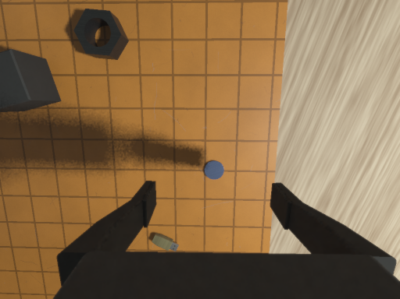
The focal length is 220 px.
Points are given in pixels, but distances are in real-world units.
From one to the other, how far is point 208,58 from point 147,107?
0.067m

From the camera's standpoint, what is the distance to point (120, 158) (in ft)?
0.678

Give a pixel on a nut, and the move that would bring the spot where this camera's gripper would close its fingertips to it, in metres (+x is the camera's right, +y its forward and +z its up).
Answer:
(89, 31), offset (-0.097, 0.035, 0.123)

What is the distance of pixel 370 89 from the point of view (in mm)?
190

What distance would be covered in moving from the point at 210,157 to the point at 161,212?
73mm

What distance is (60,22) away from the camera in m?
0.185

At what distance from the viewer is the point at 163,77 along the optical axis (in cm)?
19.1

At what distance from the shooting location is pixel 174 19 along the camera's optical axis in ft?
0.597

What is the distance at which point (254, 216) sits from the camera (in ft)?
0.702

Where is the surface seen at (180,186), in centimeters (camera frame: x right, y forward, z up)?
(-1.9, 21.0, -3.5)

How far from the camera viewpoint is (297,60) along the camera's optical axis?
0.188m

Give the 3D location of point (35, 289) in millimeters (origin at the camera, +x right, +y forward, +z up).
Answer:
(-176, 238, -150)

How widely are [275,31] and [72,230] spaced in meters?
0.263

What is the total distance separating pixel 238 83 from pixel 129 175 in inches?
5.11

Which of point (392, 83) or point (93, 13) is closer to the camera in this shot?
point (93, 13)

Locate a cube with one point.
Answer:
(25,82)

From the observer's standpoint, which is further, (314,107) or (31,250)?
(31,250)

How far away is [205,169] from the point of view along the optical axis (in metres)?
0.204

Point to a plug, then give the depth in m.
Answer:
(165, 242), 0.215 m

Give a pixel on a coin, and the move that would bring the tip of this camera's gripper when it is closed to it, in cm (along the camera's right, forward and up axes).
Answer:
(214, 170), offset (0.5, 6.1, 1.0)

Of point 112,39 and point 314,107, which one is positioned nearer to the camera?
point 112,39
